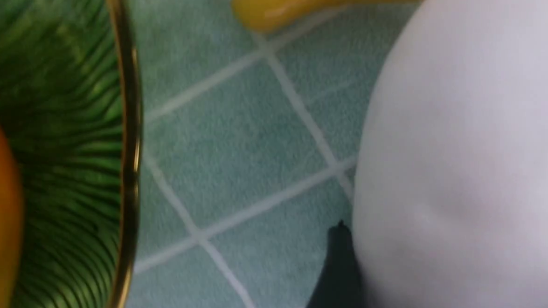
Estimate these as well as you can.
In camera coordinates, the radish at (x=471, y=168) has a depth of 7.3 cm.
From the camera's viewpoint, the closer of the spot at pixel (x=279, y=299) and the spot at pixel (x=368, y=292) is the spot at pixel (x=368, y=292).
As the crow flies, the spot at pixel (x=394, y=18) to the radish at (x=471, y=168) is 5.3 cm.
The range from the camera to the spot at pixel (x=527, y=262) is 7.1 cm.
